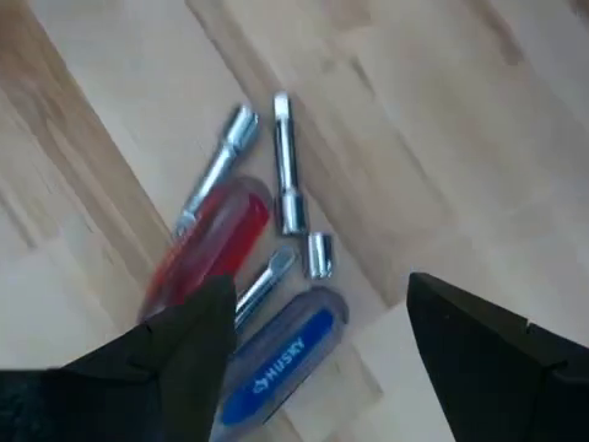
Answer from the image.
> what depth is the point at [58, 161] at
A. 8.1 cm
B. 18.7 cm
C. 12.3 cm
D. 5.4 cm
B. 18.7 cm
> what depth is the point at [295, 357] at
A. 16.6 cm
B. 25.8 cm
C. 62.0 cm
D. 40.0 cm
A. 16.6 cm
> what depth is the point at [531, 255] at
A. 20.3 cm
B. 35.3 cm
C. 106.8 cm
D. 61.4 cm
A. 20.3 cm
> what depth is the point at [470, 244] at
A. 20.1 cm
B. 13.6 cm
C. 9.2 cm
A. 20.1 cm
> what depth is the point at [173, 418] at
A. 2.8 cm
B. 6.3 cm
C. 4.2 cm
B. 6.3 cm
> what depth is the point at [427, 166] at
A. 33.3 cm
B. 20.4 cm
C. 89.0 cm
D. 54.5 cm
B. 20.4 cm
